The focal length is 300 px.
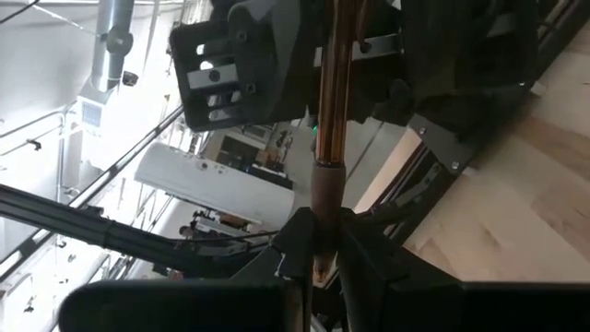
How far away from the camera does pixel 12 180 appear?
3017 millimetres

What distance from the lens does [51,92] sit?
10.002 ft

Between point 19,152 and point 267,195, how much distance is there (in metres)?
2.85

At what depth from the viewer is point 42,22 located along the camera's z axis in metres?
2.63

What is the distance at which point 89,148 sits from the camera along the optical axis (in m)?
3.81

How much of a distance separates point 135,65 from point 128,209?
2067 mm

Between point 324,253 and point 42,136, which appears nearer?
point 324,253

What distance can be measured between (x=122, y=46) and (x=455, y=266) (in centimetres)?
373.5

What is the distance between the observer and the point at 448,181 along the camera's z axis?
1.230 ft

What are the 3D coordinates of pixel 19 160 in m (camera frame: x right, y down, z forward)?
(-2.812, -0.074, 3.017)

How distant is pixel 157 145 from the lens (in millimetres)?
4110

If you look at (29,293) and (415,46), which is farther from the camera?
(29,293)

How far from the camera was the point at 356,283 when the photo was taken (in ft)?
0.26

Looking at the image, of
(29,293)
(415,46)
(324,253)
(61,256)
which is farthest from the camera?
(61,256)

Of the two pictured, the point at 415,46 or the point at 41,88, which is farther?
the point at 41,88

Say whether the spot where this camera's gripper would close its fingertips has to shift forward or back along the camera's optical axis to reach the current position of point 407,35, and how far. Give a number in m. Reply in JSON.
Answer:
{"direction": "forward", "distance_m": 0.025}

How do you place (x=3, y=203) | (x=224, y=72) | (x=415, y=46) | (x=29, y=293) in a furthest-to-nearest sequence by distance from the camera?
(x=29, y=293) > (x=3, y=203) > (x=224, y=72) > (x=415, y=46)

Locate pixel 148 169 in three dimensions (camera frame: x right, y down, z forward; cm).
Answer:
(-196.8, 1.5, 399.0)

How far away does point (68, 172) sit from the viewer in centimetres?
372.8

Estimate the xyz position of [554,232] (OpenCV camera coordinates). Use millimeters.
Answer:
(212, 53, 243)

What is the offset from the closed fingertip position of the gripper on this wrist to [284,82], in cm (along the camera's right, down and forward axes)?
(-1.5, -5.2, 0.9)

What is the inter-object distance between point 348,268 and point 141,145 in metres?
4.43

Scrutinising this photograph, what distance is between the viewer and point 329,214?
0.312 ft

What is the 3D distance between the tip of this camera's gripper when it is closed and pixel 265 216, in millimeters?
4379

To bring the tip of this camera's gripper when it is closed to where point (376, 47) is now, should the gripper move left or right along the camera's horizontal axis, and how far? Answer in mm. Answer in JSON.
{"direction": "right", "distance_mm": 31}

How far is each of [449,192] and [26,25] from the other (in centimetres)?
348.3

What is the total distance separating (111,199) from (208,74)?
482.8 centimetres
